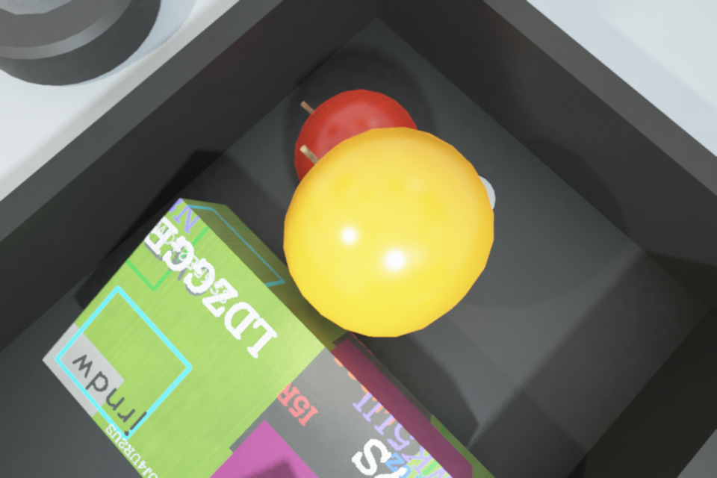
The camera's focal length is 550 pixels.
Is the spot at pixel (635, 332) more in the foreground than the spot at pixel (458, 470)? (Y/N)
N

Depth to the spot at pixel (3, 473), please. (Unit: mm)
260 mm

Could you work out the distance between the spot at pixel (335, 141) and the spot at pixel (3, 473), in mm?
219 mm

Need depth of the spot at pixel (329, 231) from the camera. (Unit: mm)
173 mm

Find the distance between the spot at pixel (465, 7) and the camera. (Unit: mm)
247 mm

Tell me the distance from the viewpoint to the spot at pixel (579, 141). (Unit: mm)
256 mm

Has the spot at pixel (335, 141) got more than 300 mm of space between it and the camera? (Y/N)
N

